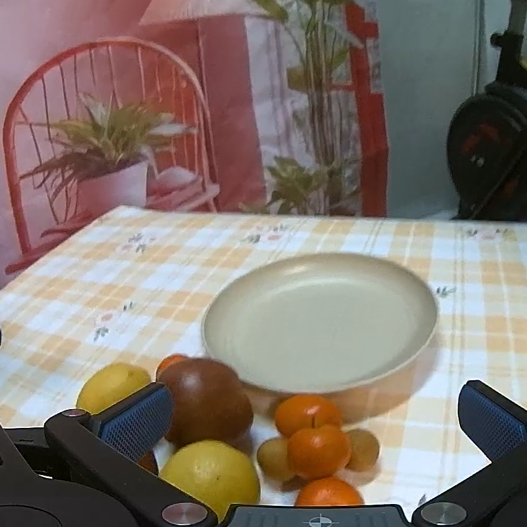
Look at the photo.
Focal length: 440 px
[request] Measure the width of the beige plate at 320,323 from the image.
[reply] Close to 19 cm.
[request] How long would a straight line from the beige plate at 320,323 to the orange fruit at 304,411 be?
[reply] They're about 13 cm apart.
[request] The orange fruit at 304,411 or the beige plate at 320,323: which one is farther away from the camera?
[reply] The beige plate lies farther out.
